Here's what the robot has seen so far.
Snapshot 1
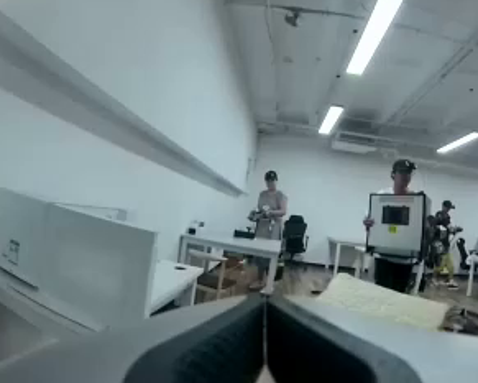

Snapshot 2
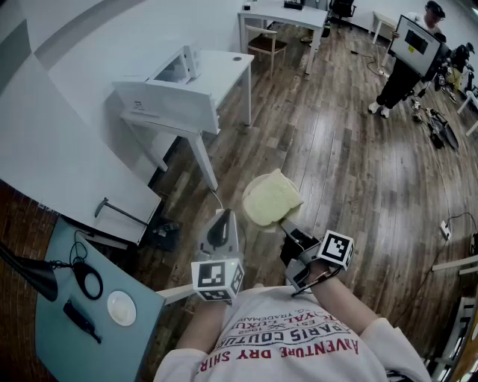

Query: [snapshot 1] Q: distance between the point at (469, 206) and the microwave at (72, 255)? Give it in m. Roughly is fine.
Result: 7.2
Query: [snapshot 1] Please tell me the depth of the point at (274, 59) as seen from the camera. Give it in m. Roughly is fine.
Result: 3.1
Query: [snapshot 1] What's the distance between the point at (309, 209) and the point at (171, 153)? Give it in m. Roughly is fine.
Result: 4.0
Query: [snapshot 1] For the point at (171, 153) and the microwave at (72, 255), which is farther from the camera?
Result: point at (171, 153)
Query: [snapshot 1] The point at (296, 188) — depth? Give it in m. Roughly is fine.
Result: 5.4
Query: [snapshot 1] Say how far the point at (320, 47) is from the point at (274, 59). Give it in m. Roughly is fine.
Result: 0.7
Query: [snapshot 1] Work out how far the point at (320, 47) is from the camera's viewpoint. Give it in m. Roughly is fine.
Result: 2.7
